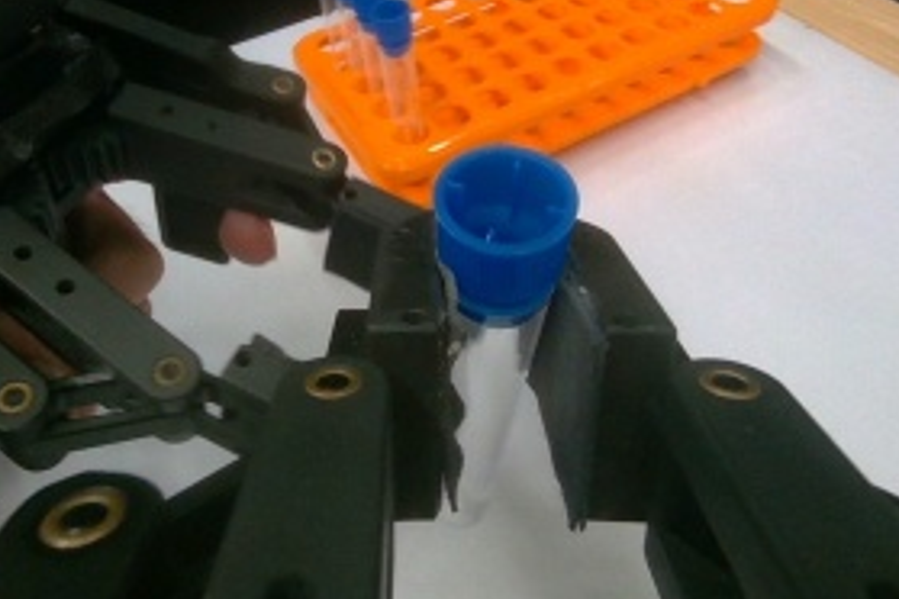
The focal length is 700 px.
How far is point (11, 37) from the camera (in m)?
0.127
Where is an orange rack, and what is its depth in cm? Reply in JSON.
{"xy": [581, 33], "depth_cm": 37.3}
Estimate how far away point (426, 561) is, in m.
0.246
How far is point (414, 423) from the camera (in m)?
0.081
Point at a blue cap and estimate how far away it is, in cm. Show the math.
Location: (504, 198)
Edge pixels: (507, 146), (507, 323)
Size in the image = 323 - 146 = 177 px
Physical size ≈ 2.3 cm
Depth = focal length × physical size / size in the image = 700 × 2.3 / 177 = 9.1 cm
